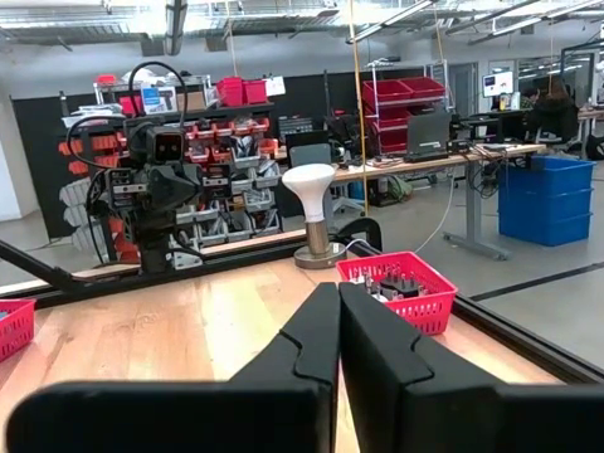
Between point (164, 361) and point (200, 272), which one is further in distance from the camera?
point (200, 272)

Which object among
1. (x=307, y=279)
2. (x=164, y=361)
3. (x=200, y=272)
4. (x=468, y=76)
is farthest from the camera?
(x=468, y=76)

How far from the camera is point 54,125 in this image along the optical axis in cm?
368.4

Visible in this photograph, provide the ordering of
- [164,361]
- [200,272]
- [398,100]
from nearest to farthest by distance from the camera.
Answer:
[164,361], [200,272], [398,100]

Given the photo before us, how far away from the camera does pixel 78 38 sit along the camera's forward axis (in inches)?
165.16

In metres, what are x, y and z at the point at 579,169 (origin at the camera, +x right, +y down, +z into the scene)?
(1.873, -0.386, 2.759)

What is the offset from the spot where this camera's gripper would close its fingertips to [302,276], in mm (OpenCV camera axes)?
(-8, 66, 592)

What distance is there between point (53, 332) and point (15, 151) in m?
4.83

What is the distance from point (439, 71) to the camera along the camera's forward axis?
4958mm

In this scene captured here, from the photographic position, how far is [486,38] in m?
4.84

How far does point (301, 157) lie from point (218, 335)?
186.4 cm

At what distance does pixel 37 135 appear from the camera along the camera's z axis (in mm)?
3666

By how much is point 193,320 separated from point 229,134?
5.780ft

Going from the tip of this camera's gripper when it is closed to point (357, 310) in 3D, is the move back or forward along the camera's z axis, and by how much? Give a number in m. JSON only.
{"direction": "back", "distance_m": 0.025}

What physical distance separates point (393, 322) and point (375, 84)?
178.70 inches

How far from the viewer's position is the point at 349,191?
4.26 meters

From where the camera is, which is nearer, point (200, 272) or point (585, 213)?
point (200, 272)

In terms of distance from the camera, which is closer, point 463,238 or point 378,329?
point 378,329

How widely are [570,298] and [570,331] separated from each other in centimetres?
36.0

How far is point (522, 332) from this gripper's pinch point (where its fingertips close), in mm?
397

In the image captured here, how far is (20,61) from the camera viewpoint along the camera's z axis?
13.932 ft

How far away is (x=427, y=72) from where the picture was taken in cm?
492.9

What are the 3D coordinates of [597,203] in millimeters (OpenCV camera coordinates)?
(2705, -213, 3746)

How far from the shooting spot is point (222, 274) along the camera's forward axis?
75.2cm

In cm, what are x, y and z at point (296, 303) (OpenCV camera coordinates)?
(-0.8, 11.3, 59.7)

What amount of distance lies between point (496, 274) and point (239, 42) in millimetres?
3727

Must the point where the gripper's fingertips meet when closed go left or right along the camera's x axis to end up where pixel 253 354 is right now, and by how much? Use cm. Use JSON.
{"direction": "left", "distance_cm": 6.6}
